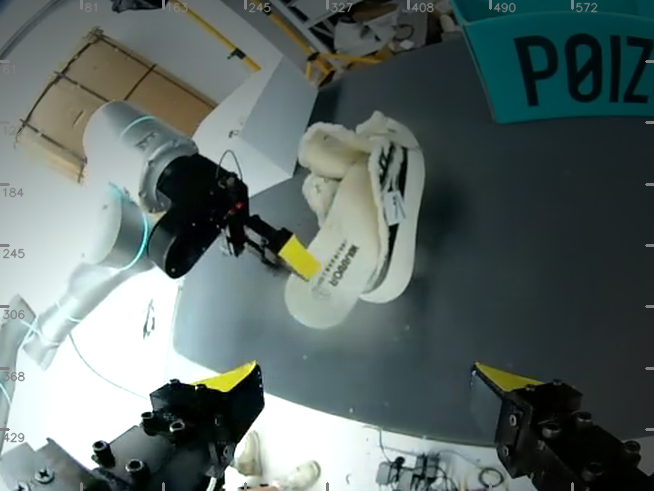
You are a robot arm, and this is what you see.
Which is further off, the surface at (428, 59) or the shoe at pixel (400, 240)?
The surface at (428, 59) is farther.
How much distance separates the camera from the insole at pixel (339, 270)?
About 262 mm from the camera.
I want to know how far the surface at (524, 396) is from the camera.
Around 61 mm.
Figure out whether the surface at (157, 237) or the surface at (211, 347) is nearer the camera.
The surface at (157, 237), by the look of it.
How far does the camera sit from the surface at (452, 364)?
235 mm or so.
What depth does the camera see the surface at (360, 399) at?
It's 281 mm away.
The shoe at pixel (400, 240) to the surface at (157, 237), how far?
Somewhere around 232 mm.
